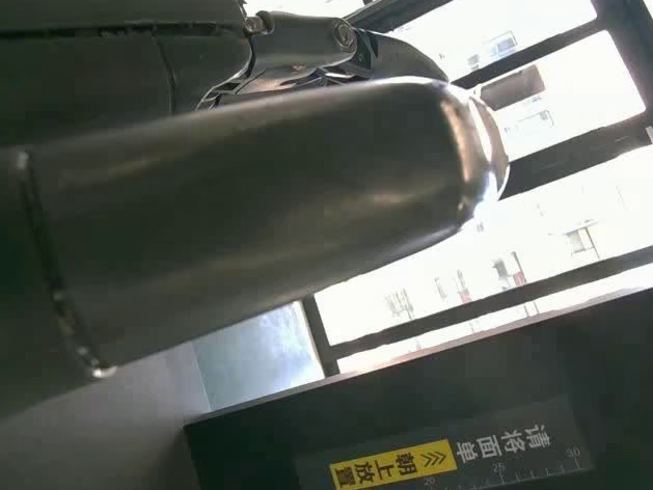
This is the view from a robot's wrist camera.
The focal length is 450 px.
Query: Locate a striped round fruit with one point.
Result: The camera can't see the striped round fruit from here.
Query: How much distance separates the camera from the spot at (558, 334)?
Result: 30.0 centimetres.
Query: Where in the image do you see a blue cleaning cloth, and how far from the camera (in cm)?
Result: I can't answer that: there isn't a blue cleaning cloth in the photo.
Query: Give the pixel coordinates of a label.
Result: (395, 467)
